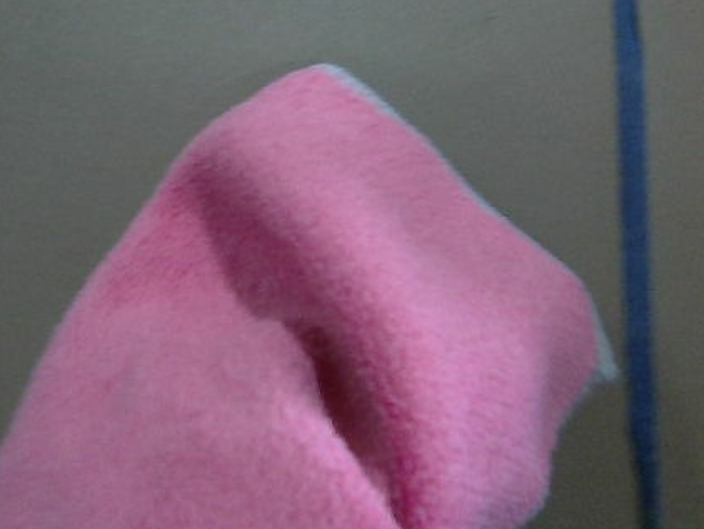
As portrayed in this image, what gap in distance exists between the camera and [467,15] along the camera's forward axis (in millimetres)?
236

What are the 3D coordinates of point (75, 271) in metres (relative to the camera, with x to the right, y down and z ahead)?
(-0.077, 0.002, 0.210)

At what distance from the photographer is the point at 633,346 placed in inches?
9.91

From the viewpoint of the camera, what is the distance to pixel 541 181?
0.798 feet

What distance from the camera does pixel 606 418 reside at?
0.250 m

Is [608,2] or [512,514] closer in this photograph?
[512,514]

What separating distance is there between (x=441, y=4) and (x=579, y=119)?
56mm

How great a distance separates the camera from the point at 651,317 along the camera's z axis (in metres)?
0.253

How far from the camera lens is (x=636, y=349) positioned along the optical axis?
25.2 cm

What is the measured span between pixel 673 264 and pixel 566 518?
0.086 metres

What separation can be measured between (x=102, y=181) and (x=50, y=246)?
2.3cm

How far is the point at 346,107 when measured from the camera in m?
0.220

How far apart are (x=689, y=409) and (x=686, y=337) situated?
0.075ft

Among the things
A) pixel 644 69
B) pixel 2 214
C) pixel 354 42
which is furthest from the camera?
pixel 644 69

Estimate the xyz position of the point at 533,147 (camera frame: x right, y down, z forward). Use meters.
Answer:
(0.056, -0.036, 0.242)

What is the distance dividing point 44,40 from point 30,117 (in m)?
0.022

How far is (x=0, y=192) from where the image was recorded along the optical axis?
205 millimetres

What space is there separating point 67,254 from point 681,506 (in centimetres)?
20.5

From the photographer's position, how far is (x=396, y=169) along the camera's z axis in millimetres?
216

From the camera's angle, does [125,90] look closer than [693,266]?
Yes

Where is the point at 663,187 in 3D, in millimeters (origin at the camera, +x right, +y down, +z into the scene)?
(98, -25, 253)

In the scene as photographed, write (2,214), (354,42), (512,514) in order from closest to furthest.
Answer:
(512,514)
(2,214)
(354,42)

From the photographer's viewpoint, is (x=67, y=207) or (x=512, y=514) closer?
(x=512, y=514)
